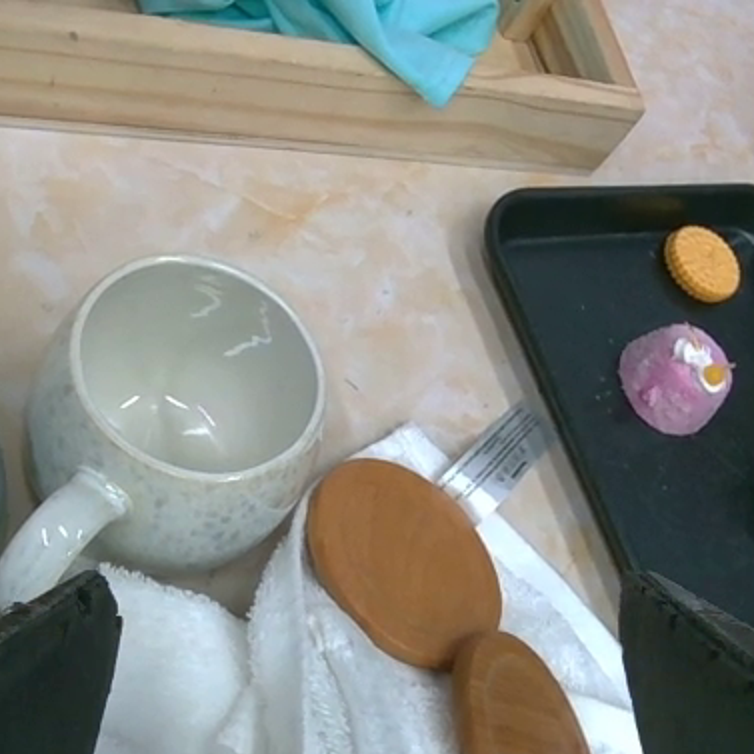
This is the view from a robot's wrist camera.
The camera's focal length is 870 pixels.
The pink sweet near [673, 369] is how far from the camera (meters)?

The camera is 0.42 m from the pink sweet near [673, 369].

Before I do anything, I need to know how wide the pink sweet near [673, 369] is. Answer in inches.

The pink sweet near [673, 369]: about 2 in.

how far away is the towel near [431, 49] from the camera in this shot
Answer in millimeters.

It's 398 mm away.

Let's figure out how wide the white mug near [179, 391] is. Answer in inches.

Just about 3 in.

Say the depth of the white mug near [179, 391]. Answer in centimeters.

Depth: 33 cm.

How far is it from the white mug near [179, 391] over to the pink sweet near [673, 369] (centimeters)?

I'd say 24 cm.

